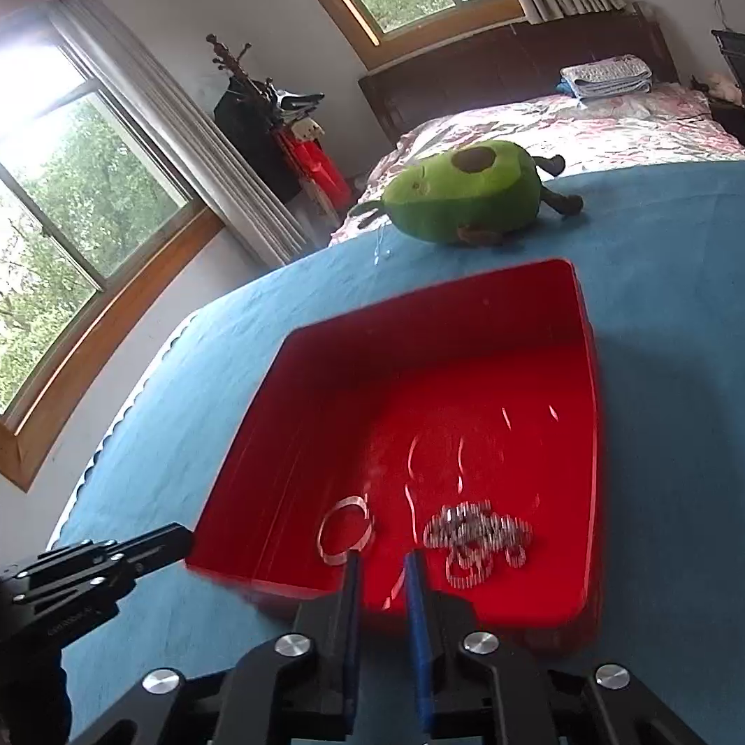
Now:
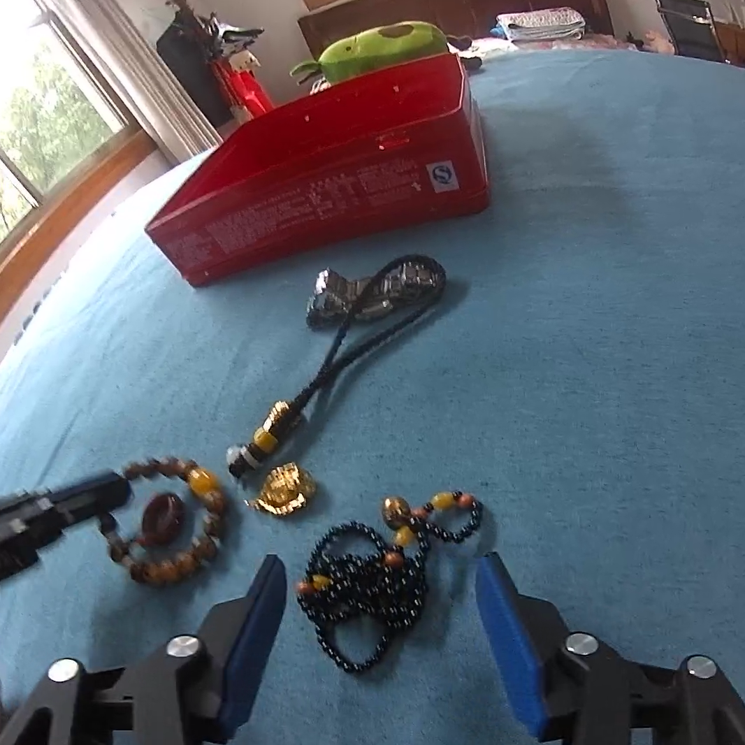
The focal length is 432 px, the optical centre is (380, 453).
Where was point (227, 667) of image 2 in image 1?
on the gripper
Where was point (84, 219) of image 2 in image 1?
[152, 306]
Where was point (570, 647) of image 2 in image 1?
on the gripper
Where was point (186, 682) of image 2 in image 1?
on the gripper
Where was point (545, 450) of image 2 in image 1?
out of view
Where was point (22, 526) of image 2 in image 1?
moved
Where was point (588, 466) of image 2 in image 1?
out of view
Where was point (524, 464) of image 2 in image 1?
out of view
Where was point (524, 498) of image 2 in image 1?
out of view
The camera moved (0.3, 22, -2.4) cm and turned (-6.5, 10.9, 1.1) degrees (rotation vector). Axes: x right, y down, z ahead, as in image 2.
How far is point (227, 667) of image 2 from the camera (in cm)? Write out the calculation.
Same point in image 1: it moves with the camera, so can't triangulate
Depth by eye ≈ 7.1 cm
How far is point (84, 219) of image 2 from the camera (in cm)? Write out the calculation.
Same point in image 1: (152, 306)
Lens distortion: too large to triangulate
Depth by eye ≈ 124.3 cm
